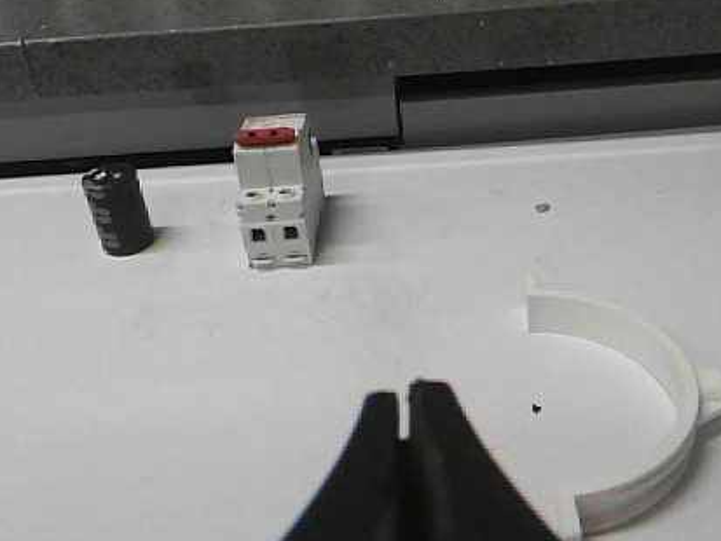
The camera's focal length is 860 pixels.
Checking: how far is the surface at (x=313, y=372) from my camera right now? 39.7 centimeters
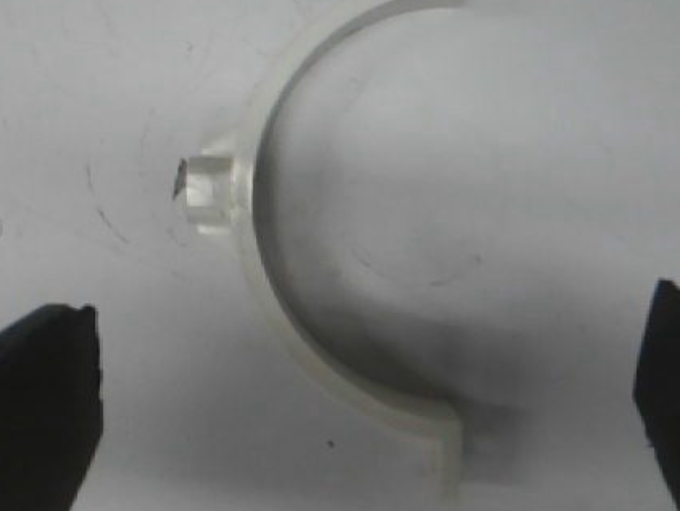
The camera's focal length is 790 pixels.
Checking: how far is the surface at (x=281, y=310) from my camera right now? 21.6 centimeters
